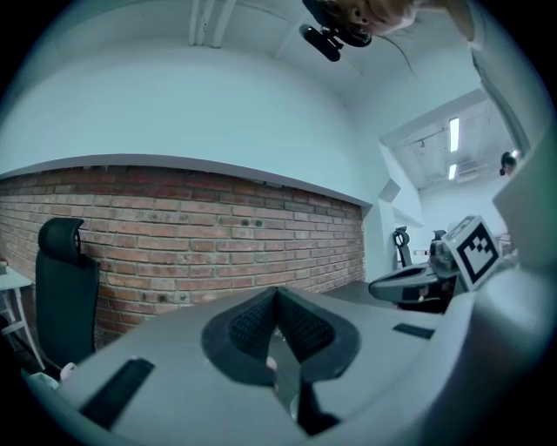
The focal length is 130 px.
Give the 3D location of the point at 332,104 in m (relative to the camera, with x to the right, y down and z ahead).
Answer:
(0.621, -1.328, 1.121)

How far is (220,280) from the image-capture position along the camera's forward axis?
1.769 ft

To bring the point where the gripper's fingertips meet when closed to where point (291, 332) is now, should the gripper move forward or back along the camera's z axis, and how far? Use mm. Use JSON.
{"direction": "back", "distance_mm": 40}

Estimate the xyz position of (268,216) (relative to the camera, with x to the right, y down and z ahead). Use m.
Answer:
(-0.050, -0.033, 0.702)

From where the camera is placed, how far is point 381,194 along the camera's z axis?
40.23 inches

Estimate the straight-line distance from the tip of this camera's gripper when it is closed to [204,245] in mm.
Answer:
542

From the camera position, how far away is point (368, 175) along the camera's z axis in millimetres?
1081

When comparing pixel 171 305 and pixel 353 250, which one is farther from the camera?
pixel 353 250

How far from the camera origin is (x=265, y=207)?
700 mm

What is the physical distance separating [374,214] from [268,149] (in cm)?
108.0

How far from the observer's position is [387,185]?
96.8 centimetres

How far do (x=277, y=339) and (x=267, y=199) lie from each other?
0.64 metres

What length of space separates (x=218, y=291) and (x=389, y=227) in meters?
1.48

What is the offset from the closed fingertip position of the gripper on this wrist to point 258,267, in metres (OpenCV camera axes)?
(-0.102, 0.173, 0.523)

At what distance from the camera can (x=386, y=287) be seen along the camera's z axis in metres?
0.14

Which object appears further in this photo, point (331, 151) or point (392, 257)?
point (392, 257)

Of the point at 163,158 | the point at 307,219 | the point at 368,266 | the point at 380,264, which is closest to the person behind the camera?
the point at 163,158

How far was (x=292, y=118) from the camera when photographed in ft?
2.45

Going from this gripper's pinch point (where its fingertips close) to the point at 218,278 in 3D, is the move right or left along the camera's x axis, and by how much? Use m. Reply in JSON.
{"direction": "left", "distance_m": 0.277}

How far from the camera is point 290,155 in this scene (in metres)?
0.67

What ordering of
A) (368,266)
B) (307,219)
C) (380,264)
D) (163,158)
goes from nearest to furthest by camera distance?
(163,158), (307,219), (380,264), (368,266)

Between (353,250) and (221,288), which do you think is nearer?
(221,288)

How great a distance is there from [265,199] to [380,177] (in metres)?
1.08

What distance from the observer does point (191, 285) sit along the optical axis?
0.48 metres

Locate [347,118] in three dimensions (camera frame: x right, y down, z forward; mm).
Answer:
(840, -1258, 1221)

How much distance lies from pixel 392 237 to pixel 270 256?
1.24 meters

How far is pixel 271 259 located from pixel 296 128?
0.82 m
